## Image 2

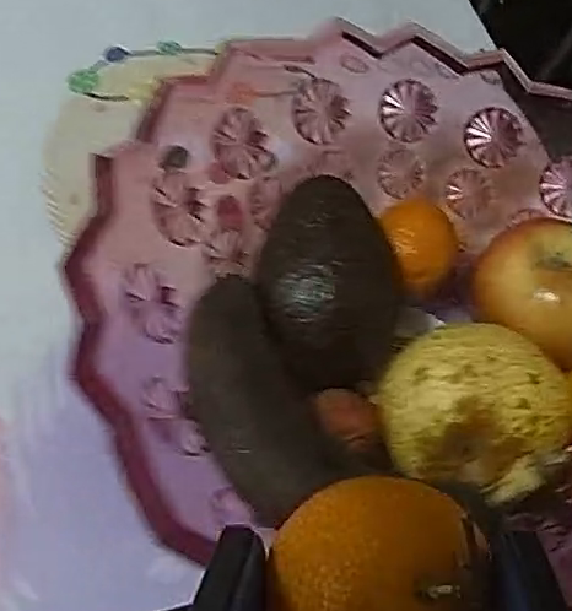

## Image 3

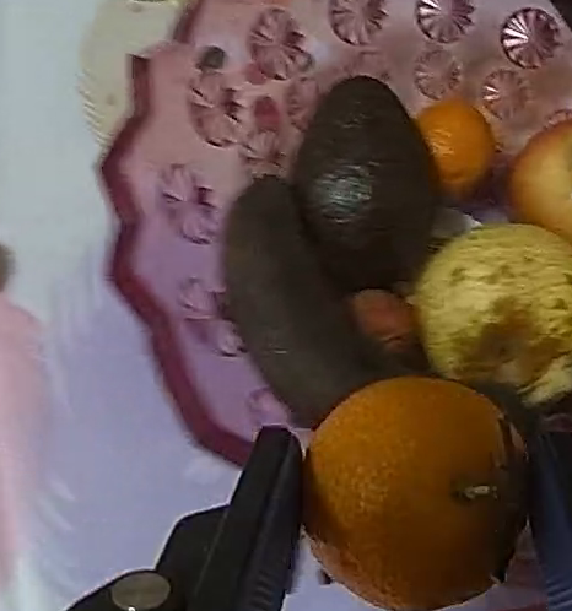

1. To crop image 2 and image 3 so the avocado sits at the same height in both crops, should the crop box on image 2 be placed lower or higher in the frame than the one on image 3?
Lower
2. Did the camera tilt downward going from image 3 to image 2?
No
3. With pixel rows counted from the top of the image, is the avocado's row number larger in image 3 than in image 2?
No
